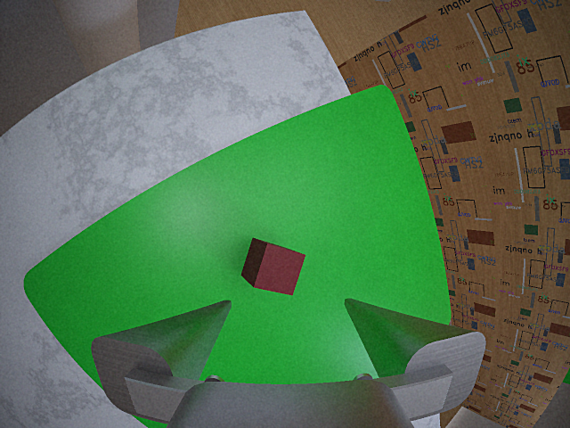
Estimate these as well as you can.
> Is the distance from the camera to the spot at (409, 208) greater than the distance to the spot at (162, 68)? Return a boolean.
True
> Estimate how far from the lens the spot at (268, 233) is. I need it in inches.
8.0 in.
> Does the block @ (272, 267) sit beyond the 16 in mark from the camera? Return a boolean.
False
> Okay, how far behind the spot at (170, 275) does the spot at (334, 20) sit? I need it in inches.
41.0 in.
